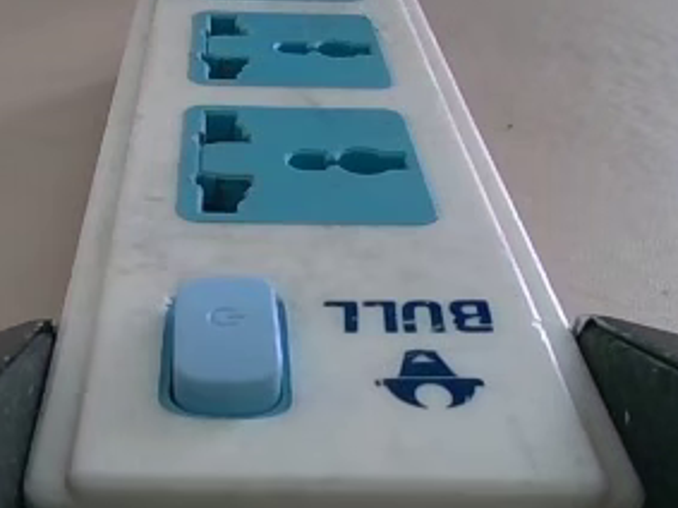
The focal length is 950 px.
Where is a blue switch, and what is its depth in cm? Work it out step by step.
Location: (228, 343)
Opposite edges: (168, 346), (286, 346)
Apparent size = 286 - 168 = 118 px
Physical size ≈ 1.1 cm
Distance = focal length * physical size / apparent size = 950 * 1.1 / 118 = 8.9 cm
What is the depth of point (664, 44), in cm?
26.5
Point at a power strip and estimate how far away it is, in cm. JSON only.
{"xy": [324, 427], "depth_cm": 8.7}
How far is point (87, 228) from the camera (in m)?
0.119
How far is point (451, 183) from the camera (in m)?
0.128
